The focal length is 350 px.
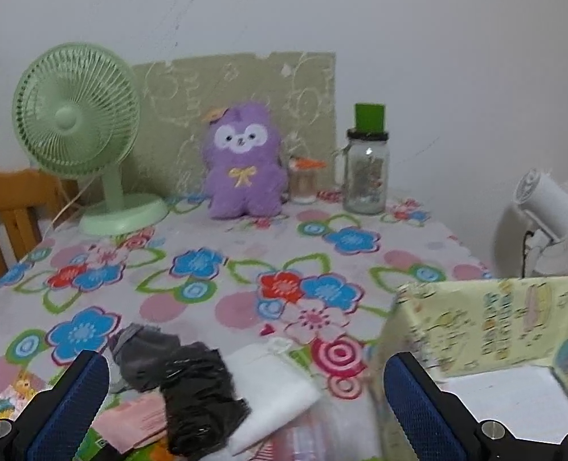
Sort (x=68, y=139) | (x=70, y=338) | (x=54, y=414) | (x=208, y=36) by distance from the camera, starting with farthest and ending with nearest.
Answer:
(x=208, y=36) → (x=68, y=139) → (x=70, y=338) → (x=54, y=414)

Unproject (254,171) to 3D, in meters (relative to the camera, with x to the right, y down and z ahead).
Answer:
(-0.048, -0.098, 0.573)

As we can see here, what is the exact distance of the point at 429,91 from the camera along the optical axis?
2.139ft

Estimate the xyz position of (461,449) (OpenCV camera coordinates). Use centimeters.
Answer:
(4.4, 5.0, 6.3)

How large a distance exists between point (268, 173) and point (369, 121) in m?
0.189

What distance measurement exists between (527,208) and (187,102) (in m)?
0.728

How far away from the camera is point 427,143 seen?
697 millimetres

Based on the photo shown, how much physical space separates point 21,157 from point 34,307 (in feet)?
1.615

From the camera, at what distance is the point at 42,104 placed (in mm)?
398

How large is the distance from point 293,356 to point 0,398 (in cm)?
25.8

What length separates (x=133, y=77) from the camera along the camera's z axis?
1.429ft

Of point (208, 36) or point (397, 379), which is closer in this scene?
point (397, 379)

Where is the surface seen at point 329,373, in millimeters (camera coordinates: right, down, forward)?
(40, 117, 274)

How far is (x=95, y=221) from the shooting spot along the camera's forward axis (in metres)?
0.551

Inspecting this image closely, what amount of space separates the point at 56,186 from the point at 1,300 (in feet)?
1.168

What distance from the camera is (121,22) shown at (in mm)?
557

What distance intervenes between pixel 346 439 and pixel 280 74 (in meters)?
0.614

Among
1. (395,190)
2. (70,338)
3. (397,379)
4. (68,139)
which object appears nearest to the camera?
(397,379)

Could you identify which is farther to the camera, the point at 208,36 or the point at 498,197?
the point at 498,197

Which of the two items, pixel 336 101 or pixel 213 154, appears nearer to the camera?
pixel 213 154

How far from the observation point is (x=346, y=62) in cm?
62.7

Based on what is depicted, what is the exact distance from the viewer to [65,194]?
646mm

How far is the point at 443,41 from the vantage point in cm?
60.8
